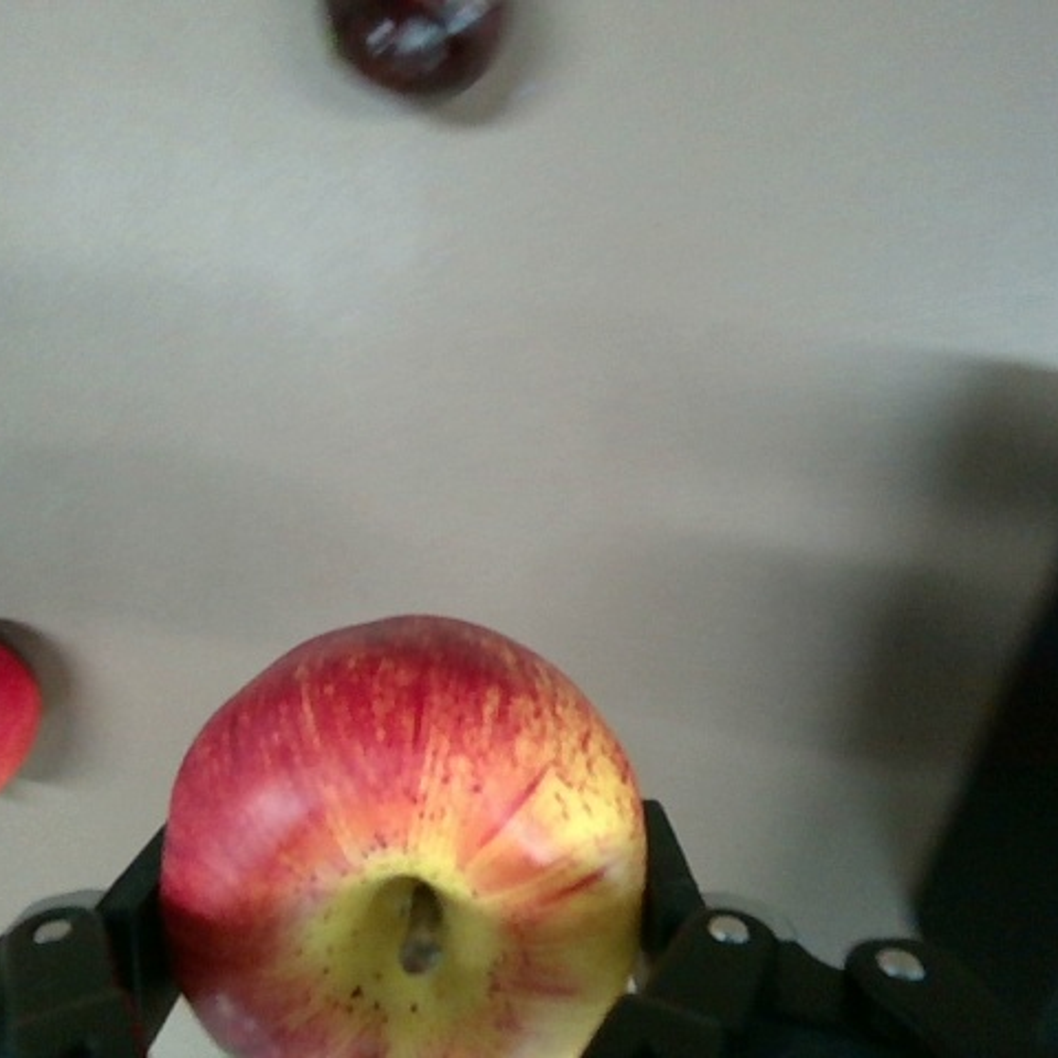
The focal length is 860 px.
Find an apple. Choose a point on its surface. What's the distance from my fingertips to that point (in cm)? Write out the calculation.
Where the fingertips would meet: at (418, 861), depth ≈ 16.4 cm
Apple: at (404, 860), depth ≈ 11.2 cm
Forward = object depth − fingertip depth = 11.2 − 16.4 = -5.2 cm
Right of the fingertips ≈ 0.1 cm
Down from the fingertips ≈ -2.0 cm
Total distance = √(forward² + right² + down²) = √((-5.2)² + 0.1² + (-2.0)²) = 5.6 cm
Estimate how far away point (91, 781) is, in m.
0.387
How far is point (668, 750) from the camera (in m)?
0.341
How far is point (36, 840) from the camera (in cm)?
40.0
